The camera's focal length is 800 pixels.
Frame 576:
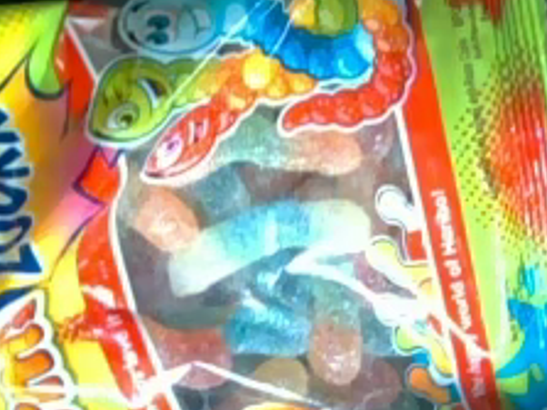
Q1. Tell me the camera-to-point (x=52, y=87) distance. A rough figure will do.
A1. Approximately 0.14m.

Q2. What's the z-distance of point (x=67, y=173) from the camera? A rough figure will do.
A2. Roughly 0.15m.

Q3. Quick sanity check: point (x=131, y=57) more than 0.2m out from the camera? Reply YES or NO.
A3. NO

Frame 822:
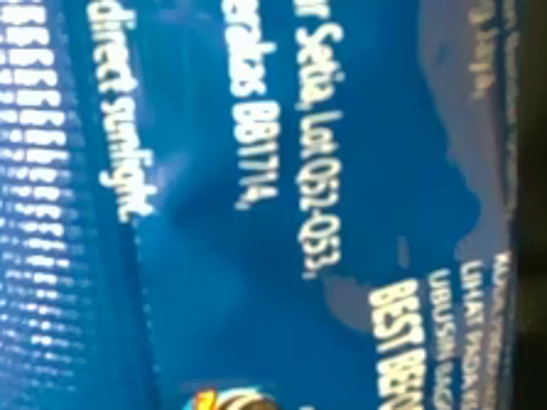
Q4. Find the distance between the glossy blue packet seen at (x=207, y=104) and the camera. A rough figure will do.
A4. The glossy blue packet seen at (x=207, y=104) sits about 0.05m away.

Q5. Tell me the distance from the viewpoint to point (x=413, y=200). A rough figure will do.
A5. I'd say 0.06m.

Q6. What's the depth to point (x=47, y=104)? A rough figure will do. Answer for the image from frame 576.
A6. Roughly 0.14m from the viewpoint.

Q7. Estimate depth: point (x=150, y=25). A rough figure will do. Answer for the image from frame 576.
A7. I'd estimate 0.14m.

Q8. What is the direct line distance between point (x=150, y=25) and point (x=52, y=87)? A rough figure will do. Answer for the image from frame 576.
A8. Around 0.02m, point to point.

